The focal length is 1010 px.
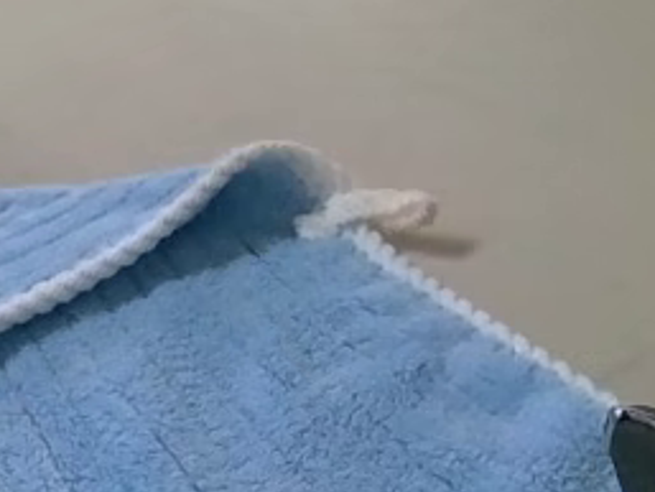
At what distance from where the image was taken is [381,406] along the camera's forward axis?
221mm

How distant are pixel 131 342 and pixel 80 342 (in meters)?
0.014

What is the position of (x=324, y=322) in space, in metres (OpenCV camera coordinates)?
(-0.001, 0.019, 0.251)

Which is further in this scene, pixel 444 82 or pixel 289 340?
pixel 444 82

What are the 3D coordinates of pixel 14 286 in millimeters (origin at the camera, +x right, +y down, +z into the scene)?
(-86, 11, 269)

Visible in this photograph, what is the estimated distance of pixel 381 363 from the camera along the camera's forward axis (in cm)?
23.2

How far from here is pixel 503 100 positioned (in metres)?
0.361

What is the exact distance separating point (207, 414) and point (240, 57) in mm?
238

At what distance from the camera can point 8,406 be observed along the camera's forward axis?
0.233 metres

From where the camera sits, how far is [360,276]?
0.266 m

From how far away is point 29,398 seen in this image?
0.235m

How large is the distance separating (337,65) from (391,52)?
21 mm

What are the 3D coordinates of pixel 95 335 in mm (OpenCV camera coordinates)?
(-60, 23, 255)

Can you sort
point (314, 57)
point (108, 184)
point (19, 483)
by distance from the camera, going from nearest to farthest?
point (19, 483) < point (108, 184) < point (314, 57)

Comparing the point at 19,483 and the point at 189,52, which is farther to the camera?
the point at 189,52

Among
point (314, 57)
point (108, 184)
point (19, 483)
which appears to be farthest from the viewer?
point (314, 57)

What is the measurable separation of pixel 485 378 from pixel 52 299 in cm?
11.3

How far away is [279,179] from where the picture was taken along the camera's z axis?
292 mm

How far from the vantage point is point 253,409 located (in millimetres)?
226

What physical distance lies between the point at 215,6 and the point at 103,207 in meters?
0.224

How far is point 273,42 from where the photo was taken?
0.444 metres

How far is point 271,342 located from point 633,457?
15.3cm
